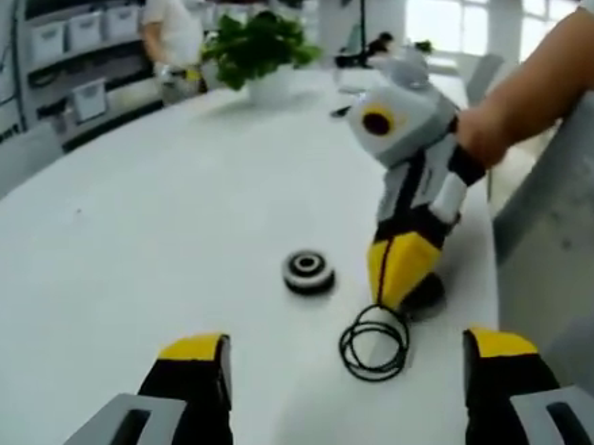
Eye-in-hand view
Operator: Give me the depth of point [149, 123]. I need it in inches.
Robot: Approx. 35.6 in.
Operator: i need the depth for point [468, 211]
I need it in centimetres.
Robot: Approx. 29.8 cm.
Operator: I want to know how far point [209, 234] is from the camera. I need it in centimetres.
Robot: Approx. 31.8 cm.
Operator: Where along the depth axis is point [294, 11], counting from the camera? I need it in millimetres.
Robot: Approx. 3168 mm.
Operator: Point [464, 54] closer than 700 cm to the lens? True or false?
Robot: True.
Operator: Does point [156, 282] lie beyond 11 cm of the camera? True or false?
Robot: True.
